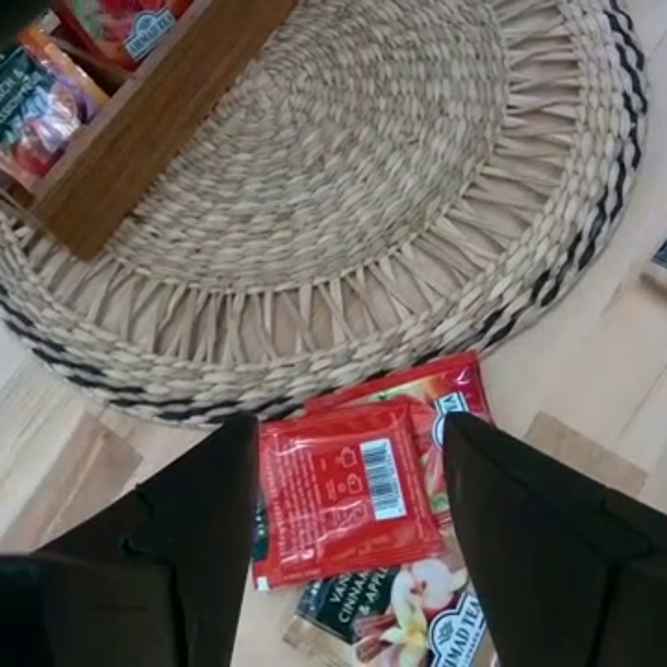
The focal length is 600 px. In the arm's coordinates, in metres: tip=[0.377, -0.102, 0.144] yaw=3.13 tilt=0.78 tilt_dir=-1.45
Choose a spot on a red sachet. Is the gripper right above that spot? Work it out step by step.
Red sachet: pixel (334, 486)
Going straight down, the gripper lands at: (373, 530)
Error right in the image ≈ -0.015 m
Error up in the image ≈ 0.017 m
Image right, in the arm's axes = (cos(yaw), sin(yaw)) = (cos(3.13), sin(3.13)) = (-1.000, 0.012)
Image up, in the arm's axes = (-sin(yaw), cos(yaw)) = (-0.012, -1.000)
Move = error right · image right + error up · image up = -0.015 · (-1.000, 0.012) + 0.017 · (-0.012, -1.000) = (0.015, -0.017) m
New position = tip + move = (0.377, -0.102) + (0.015, -0.017) = (0.392, -0.119) m
Distance to move = √(0.015² + (-0.017)²) = 0.023 m
Lined up (within 0.02 m)? 0.023 ≥ 0.02, so no
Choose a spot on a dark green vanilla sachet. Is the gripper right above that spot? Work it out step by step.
Dark green vanilla sachet: pixel (399, 603)
Going straight down, the gripper lands at: (373, 530)
Error right in the image ≈ 0.008 m
Error up in the image ≈ -0.027 m
Image right, in the arm's axes = (cos(yaw), sin(yaw)) = (cos(3.13), sin(3.13)) = (-1.000, 0.012)
Image up, in the arm's axes = (-sin(yaw), cos(yaw)) = (-0.012, -1.000)
Move = error right · image right + error up · image up = 0.008 · (-1.000, 0.012) + (-0.027) · (-0.012, -1.000) = (-0.008, 0.027) m
New position = tip + move = (0.377, -0.102) + (-0.008, 0.027) = (0.369, -0.075) m
Distance to move = √((-0.008)² + 0.027²) = 0.028 m
Lined up (within 0.02 m)? 0.028 ≥ 0.02, so no
